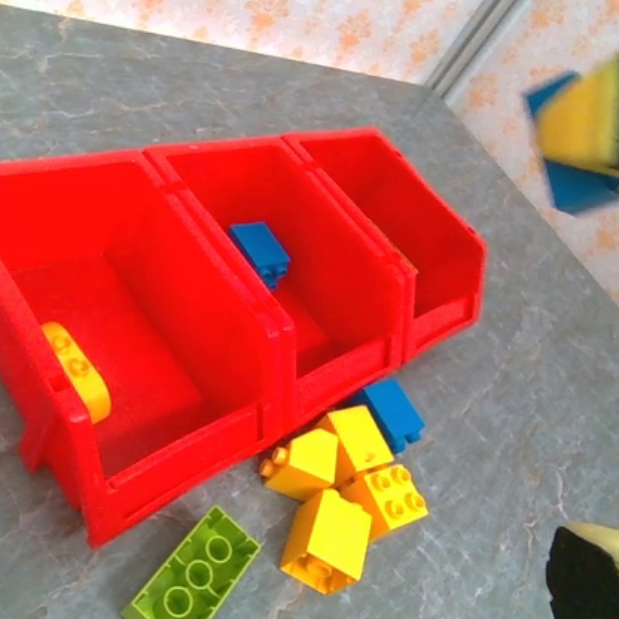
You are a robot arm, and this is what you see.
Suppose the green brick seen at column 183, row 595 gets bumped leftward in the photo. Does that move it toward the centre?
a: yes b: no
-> b
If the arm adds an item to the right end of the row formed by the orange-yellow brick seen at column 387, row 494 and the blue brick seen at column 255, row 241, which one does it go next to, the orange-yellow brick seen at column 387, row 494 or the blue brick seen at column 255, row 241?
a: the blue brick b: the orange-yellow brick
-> b
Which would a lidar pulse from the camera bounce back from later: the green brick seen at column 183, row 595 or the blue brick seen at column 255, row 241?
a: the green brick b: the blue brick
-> b
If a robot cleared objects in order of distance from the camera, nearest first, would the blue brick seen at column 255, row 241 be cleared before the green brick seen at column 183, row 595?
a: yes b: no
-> b
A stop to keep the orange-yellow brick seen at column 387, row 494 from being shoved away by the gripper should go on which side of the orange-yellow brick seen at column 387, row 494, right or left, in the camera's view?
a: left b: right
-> b
